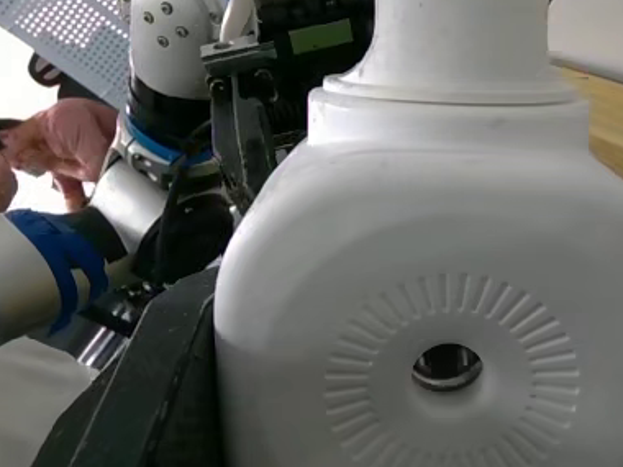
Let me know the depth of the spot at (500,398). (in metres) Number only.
0.076
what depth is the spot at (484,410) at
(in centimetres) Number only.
7.7
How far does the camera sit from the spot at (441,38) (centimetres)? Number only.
7.1
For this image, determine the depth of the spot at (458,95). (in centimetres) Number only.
7.1
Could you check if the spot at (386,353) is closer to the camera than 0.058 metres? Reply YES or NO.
NO
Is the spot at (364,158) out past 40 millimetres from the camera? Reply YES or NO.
YES
